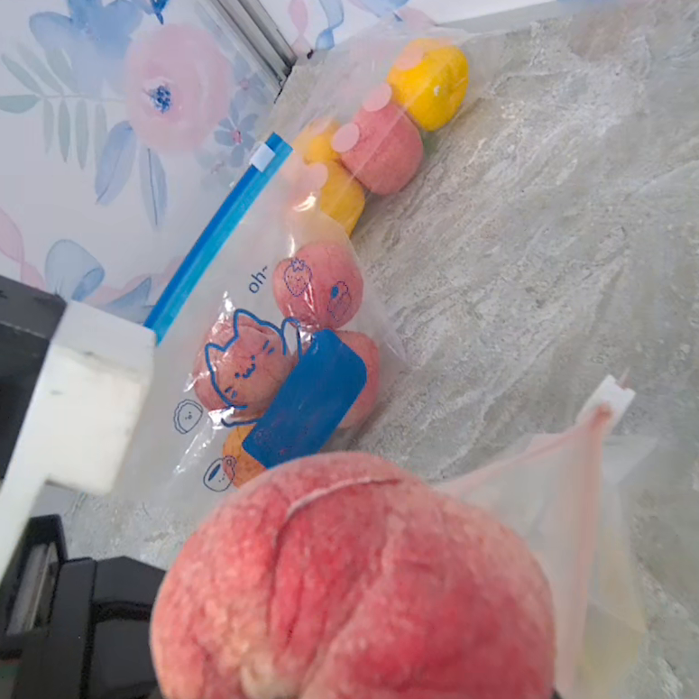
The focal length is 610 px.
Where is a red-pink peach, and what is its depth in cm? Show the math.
Position in the image: (360, 637)
Edge pixels: (159, 681), (553, 681)
Size in the image = 553 - 159 = 394 px
True size ≈ 5.5 cm
Distance = focal length · true size / size in the image = 610 · 5.5 / 394 = 8.5 cm
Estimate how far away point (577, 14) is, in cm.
49.4
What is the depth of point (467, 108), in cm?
51.6
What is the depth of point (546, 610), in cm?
8.8
